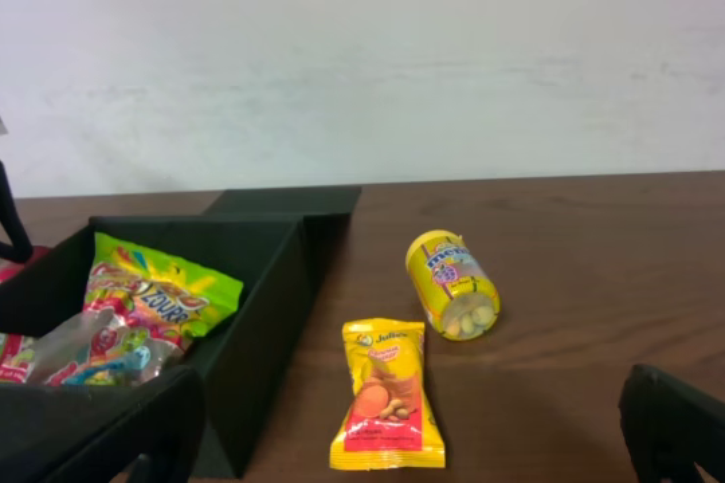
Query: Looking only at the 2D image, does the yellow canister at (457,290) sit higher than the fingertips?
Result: yes
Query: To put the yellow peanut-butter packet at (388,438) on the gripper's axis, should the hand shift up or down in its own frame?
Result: down
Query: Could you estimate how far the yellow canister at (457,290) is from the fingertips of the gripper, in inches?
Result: 8.6 inches
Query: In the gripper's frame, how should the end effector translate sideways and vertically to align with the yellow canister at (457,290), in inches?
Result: 1.4 inches to the right; 3.6 inches down
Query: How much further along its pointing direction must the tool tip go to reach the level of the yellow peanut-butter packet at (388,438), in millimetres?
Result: 107 millimetres
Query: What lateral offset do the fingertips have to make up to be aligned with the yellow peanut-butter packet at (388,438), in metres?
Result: 0.011 metres to the left
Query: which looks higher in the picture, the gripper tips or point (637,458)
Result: the gripper tips
